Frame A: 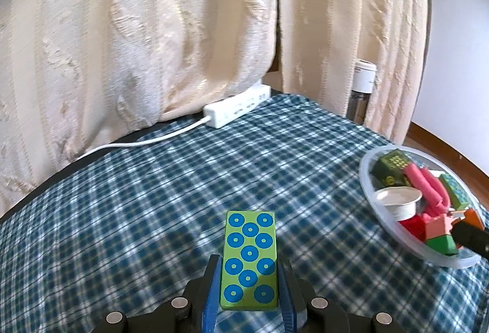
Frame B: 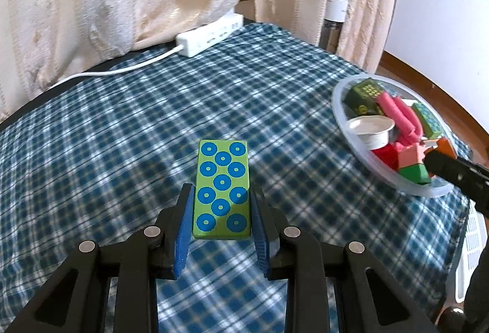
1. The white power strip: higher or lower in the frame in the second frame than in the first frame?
Higher.
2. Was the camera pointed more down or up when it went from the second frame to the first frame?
Up.
